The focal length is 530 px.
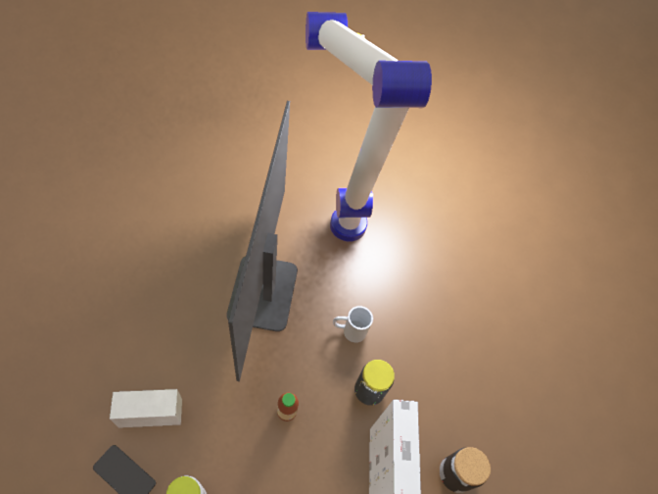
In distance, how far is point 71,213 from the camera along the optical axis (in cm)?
158.1

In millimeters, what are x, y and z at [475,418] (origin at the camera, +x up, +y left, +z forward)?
(-447, -381, 1396)

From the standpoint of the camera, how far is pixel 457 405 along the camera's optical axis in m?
1.408

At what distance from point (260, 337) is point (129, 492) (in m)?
0.482

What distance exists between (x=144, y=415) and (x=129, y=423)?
2.86 inches

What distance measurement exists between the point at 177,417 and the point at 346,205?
2.341 ft

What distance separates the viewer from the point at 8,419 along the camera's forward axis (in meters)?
1.265

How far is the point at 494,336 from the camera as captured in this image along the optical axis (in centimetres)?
152.4

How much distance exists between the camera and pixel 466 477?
3.930 feet

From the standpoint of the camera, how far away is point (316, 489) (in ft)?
4.146

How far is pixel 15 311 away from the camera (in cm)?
140.5

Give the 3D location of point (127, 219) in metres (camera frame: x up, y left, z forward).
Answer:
(0.085, 0.613, 1.592)

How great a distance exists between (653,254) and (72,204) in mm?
1839

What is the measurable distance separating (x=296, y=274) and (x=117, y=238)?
0.541 meters

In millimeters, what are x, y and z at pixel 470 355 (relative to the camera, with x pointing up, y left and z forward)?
(-301, -392, 1486)

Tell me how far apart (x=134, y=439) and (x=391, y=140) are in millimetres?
937

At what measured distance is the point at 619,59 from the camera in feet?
7.367

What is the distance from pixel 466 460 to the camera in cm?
121.8
